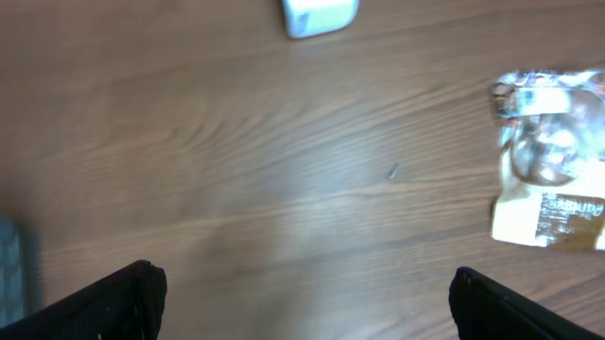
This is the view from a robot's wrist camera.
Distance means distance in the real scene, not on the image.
Point (496,121) lies at a distance from point (316,167) of about 10.1 inches.
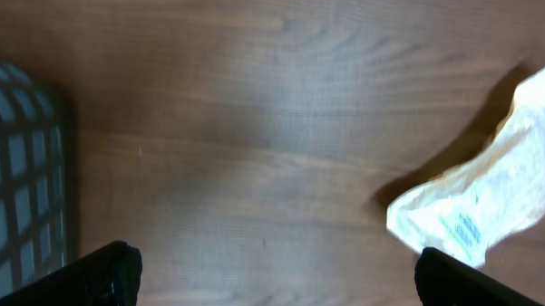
Point (422,286) lies at a distance from point (35,4) of about 12.9 inches.
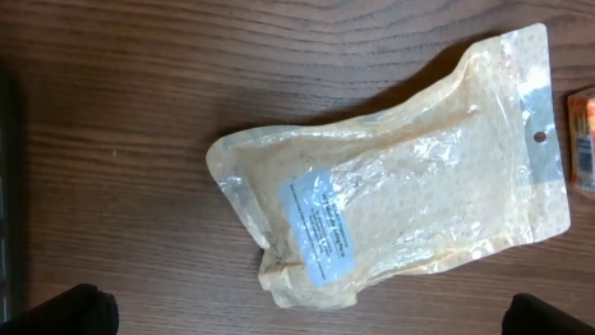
Point (190,252) lies at a distance from point (176,37) of about 5.8 inches.
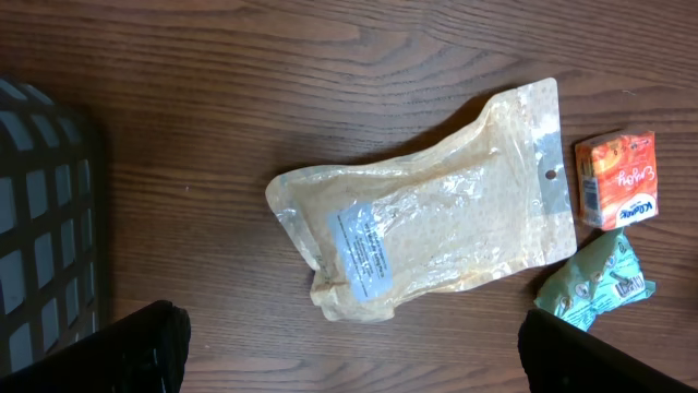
Point (35,57) lies at a distance from point (455,135) of about 11.7 inches.
